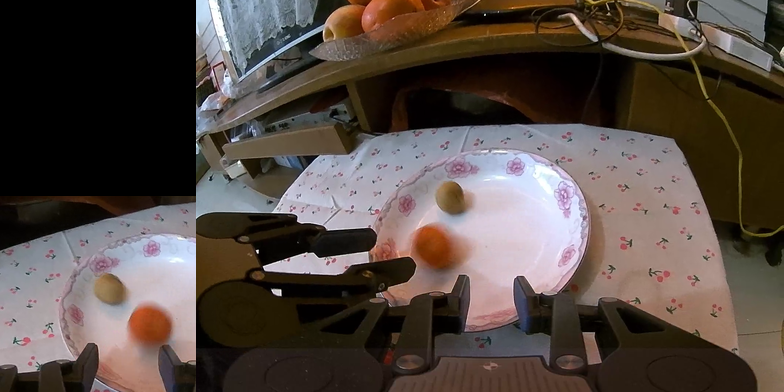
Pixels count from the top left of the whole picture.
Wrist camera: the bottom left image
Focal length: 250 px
Does a 60 millimetres opening suffice to grasp the kiwi at x=110, y=289 across its width?
Answer: yep
What distance separates the tangerine at x=150, y=326 from the camera? Spell it out.
Answer: one hundred ninety-eight millimetres
How far is the kiwi at x=110, y=289 from where the picture was taken? Spell it out.
Answer: two hundred thirty-five millimetres
